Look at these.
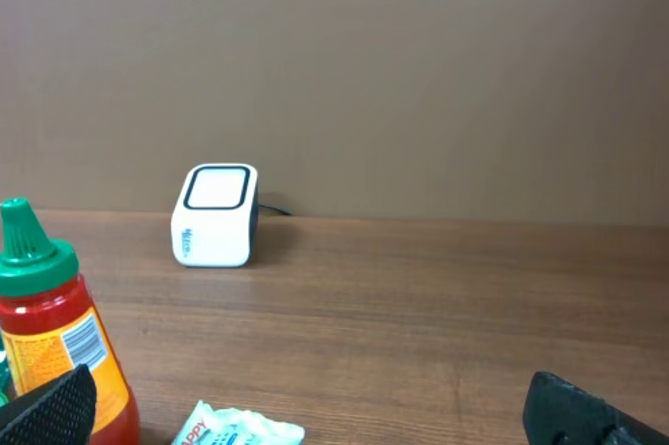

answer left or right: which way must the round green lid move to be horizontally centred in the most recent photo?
right
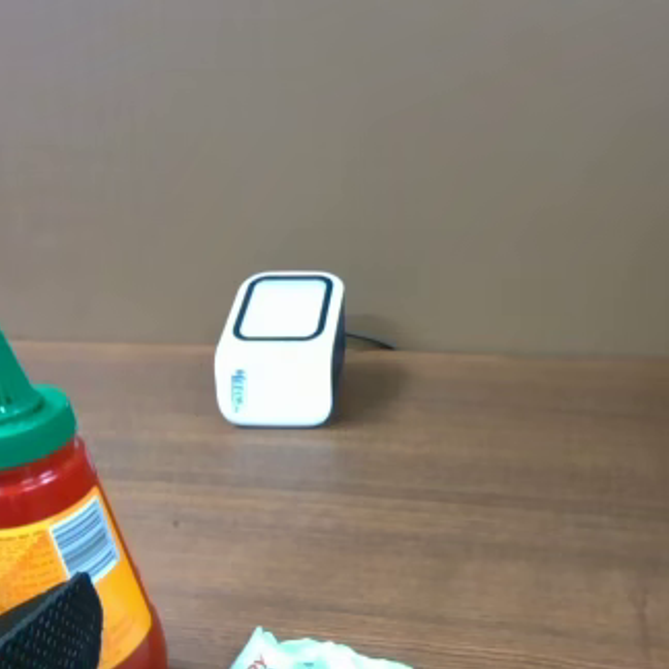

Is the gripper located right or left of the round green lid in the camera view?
right
